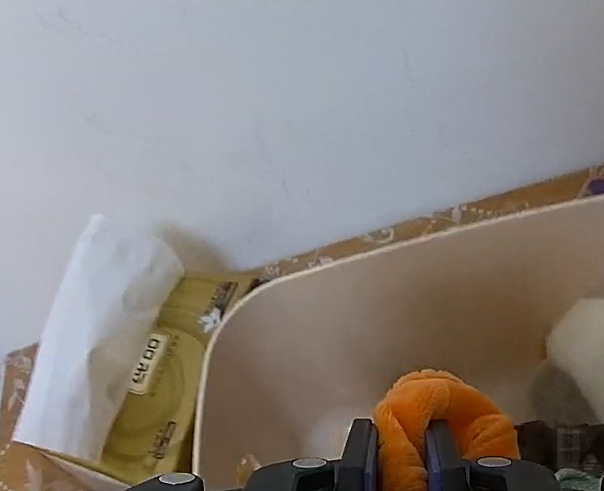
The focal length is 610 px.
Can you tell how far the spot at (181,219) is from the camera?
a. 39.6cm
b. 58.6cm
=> a
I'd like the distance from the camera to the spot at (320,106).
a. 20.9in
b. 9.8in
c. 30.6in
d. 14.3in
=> d
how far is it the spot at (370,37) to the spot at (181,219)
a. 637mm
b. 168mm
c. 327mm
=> b
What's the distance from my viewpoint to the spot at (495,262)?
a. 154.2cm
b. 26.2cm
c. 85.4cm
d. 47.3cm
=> b
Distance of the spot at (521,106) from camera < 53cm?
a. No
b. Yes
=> b
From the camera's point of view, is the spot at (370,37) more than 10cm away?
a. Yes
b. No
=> a
